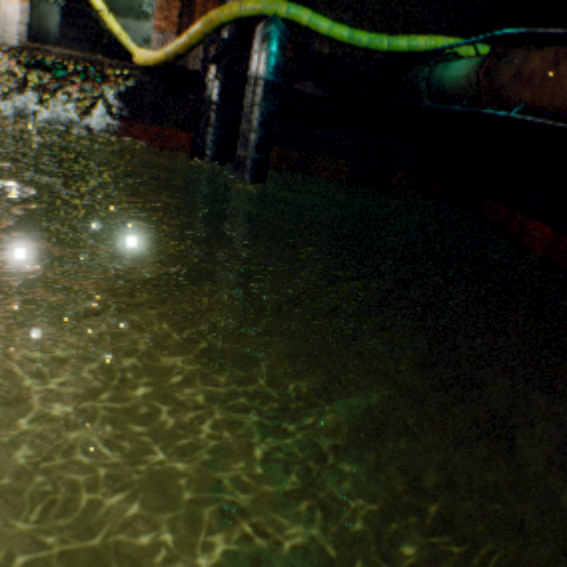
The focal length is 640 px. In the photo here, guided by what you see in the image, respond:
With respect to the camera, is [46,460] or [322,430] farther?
[322,430]

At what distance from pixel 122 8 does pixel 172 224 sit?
14.1m

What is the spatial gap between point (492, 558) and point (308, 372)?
21.4 ft

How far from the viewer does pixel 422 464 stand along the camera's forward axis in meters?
10.8

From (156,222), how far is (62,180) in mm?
2335

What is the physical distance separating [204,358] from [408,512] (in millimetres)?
6108

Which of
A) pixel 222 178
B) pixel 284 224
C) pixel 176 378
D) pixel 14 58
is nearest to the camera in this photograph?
pixel 176 378

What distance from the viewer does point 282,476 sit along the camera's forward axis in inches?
415

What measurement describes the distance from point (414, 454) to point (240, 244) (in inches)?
209

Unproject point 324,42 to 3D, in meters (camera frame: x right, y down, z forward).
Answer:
(1.16, -6.42, 16.89)

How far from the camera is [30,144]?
1574 centimetres

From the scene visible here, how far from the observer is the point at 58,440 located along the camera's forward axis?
34.7ft

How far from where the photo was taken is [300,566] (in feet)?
28.6

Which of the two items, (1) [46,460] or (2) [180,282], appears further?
(2) [180,282]

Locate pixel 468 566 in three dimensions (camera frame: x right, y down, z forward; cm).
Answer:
(252, 381, 844)

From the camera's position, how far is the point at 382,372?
14.4 metres

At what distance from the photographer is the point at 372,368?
1461 cm

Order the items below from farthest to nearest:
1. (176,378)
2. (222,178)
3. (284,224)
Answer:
(284,224)
(222,178)
(176,378)

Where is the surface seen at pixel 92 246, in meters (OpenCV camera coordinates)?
(-4.46, -0.91, 16.23)

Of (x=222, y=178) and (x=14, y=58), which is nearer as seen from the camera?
(x=222, y=178)

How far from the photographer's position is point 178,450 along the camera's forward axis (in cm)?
1103

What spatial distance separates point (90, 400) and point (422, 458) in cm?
589

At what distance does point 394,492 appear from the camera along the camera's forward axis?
397 inches
